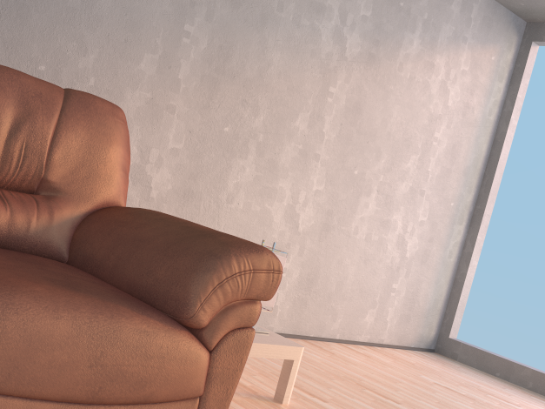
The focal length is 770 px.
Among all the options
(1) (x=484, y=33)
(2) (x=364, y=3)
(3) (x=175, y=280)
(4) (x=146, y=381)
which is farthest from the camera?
(1) (x=484, y=33)

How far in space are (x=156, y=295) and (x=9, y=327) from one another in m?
0.47

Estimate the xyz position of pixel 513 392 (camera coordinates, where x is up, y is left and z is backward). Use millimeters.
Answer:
(-1174, -1501, -4791)

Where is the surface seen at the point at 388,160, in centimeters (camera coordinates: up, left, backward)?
(28, -74, -493)

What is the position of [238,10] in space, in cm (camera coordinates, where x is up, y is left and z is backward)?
(98, 17, -396)

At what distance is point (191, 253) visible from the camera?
1974mm

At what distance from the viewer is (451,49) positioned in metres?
5.13

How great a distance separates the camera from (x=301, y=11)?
4.23 m

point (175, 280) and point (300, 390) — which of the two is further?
point (300, 390)

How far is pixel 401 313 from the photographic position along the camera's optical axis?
5.31 metres

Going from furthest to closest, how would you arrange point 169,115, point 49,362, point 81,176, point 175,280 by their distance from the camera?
point 169,115
point 81,176
point 175,280
point 49,362

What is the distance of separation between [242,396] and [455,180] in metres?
2.94

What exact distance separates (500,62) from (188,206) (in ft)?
9.02

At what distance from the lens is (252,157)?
419 centimetres

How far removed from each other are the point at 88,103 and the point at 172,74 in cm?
132

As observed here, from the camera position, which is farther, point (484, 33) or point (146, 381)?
point (484, 33)

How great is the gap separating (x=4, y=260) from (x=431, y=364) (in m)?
3.69

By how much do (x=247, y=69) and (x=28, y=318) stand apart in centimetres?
267

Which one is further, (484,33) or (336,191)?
(484,33)

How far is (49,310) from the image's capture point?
1.64 metres

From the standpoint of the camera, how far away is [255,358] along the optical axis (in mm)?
3763

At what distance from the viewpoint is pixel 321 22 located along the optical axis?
4.34 m

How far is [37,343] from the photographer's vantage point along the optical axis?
1.60 m
